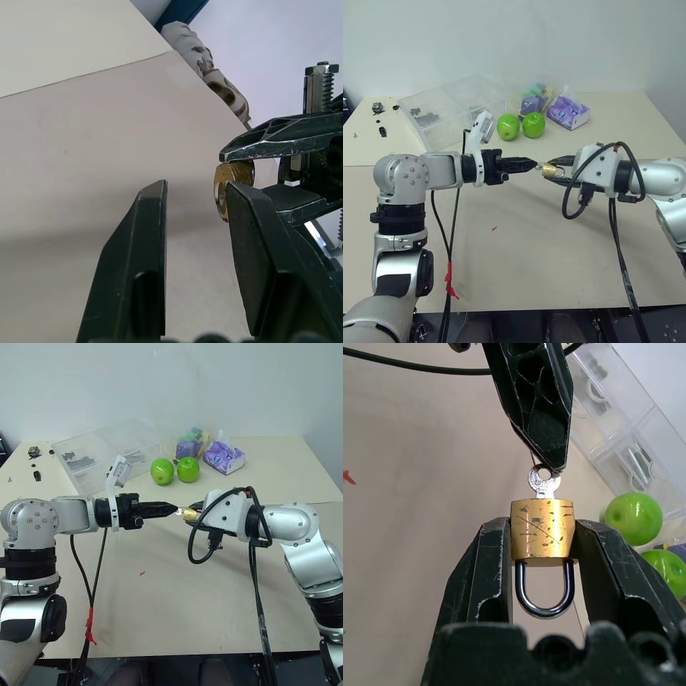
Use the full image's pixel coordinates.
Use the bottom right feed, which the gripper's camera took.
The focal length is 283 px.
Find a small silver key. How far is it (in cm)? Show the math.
Position in the image: (541, 479)
Endpoints: (529, 476), (556, 488)
Apparent size = sqrt((556 - 529)^2 + (488 - 476)^2) = 30 px
True size ≈ 1.2 cm
Depth = focal length * true size / apparent size = 283 * 1.2 / 30 = 11.3 cm
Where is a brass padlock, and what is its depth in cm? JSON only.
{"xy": [543, 529], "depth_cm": 9.5}
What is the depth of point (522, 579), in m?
0.10
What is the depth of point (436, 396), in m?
0.32
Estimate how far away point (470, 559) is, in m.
0.07
